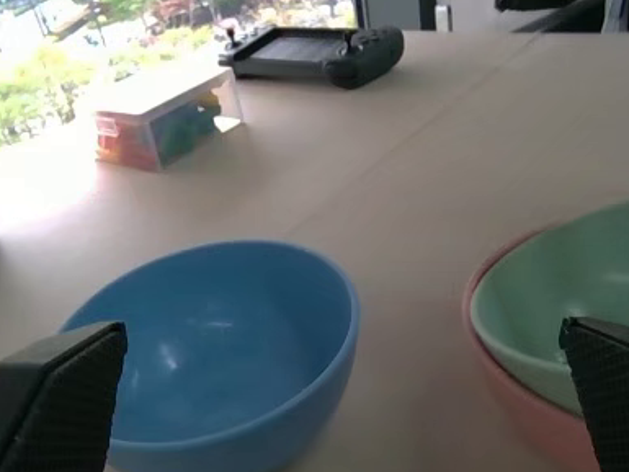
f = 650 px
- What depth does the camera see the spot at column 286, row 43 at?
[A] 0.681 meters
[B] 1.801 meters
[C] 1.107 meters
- [A]
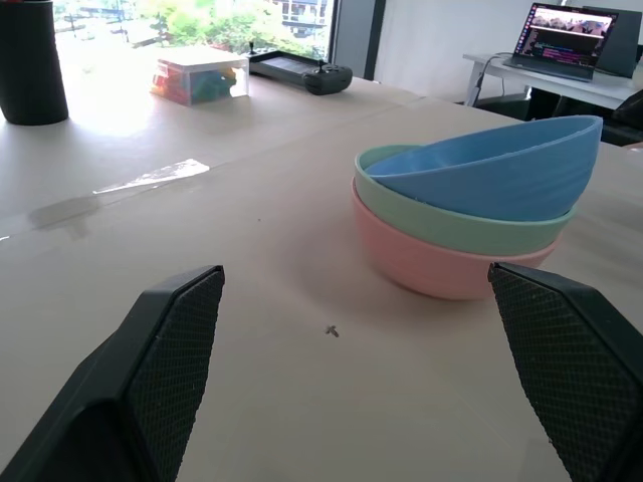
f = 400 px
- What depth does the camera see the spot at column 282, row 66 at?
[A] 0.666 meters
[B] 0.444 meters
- [A]
